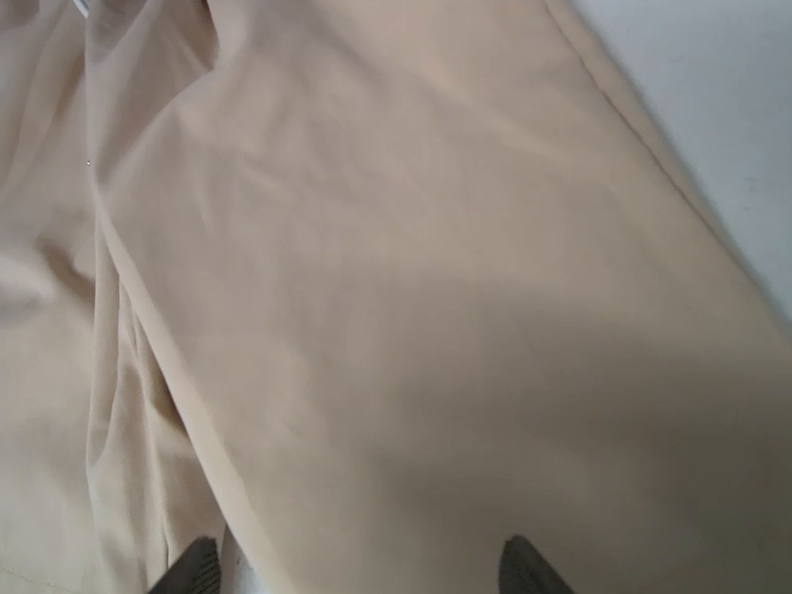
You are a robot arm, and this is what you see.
**how far is the beige cloth at (335, 274) in front of gripper along the direction its pointing
Options: 96mm | 50mm**
96mm

**What planar nudge makes the fingers point straight at the beige cloth at (335, 274)?
Options: 8mm to the left / 27mm down | 8mm to the left / 27mm up**
8mm to the left / 27mm up

